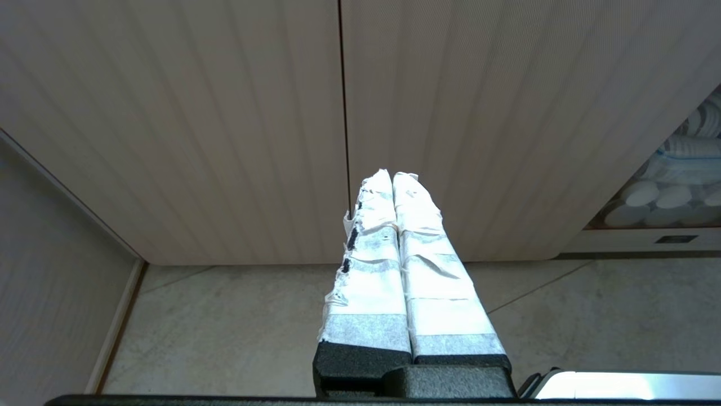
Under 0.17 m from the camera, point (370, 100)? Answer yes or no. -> No
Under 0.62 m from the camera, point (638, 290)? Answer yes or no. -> No
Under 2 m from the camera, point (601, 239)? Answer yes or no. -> Yes
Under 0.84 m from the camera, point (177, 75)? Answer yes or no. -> Yes
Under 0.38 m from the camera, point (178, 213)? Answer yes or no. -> No
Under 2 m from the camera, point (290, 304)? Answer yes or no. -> Yes
